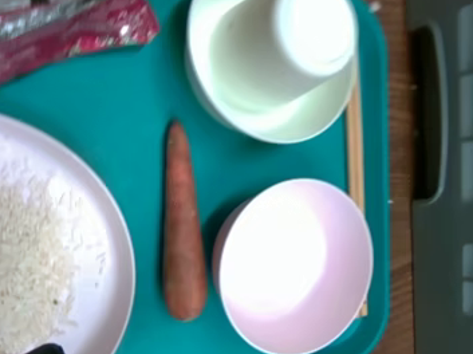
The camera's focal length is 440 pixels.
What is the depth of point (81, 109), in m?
0.263
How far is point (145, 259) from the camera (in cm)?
28.6
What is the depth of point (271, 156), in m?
0.327
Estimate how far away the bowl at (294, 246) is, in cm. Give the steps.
Physical size ≈ 11.4 cm
Edges: (224, 303), (368, 231)
Size in pixels = sqrt((368 - 224)^2 + (303 - 231)^2) = 161 px
Depth = focal length * physical size / size in pixels = 440 * 11.4 / 161 = 31.2 cm
